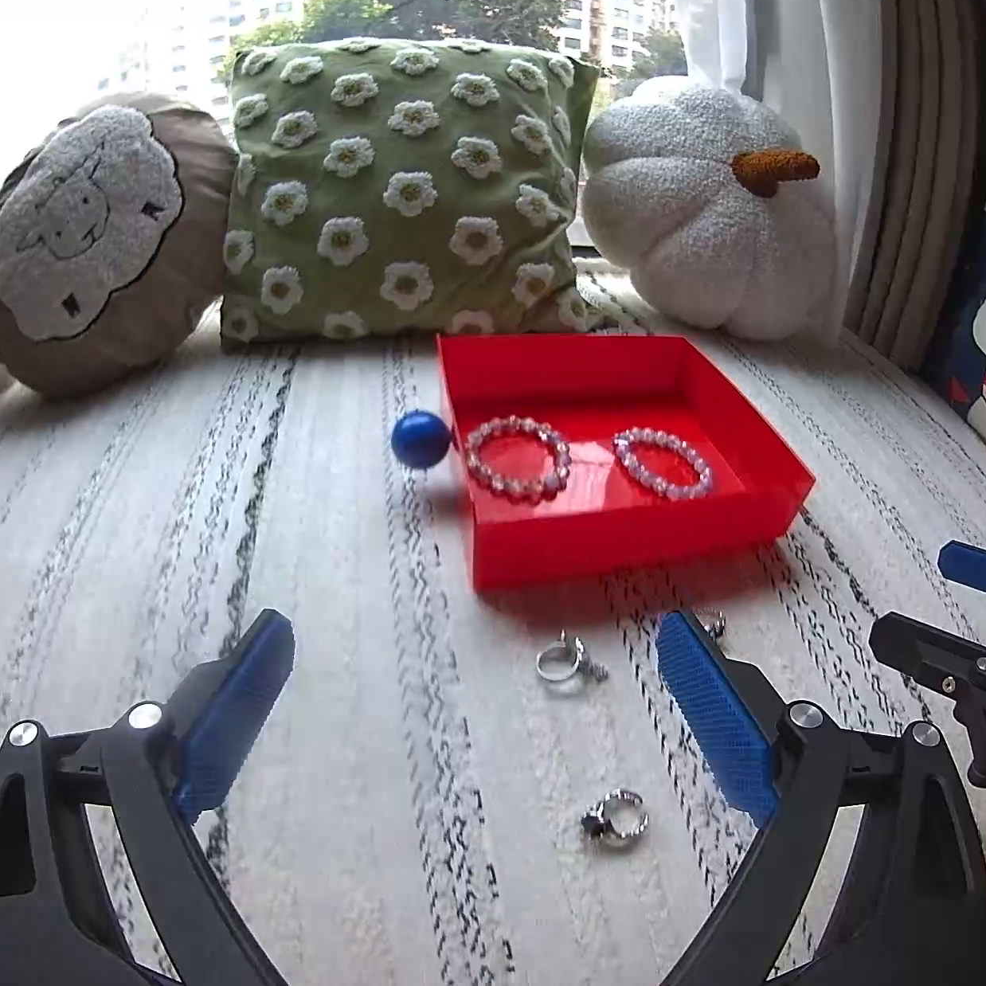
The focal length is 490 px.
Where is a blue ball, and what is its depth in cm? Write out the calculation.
Position in the image: (420, 439)
Edge pixels: (402, 416), (437, 464)
Apparent size = sqrt((437 - 402)^2 + (464 - 416)^2) = 59 px
Real size ≈ 3.3 cm
Depth = focal length * real size / apparent size = 490 * 3.3 / 59 = 27.4 cm
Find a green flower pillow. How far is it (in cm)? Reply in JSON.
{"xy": [399, 189], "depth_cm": 37.2}
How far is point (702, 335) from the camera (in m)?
0.48
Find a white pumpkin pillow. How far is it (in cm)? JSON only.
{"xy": [710, 205], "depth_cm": 39.6}
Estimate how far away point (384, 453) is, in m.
0.32
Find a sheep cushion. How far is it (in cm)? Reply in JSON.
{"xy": [88, 238], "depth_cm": 31.8}
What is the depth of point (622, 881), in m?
0.13
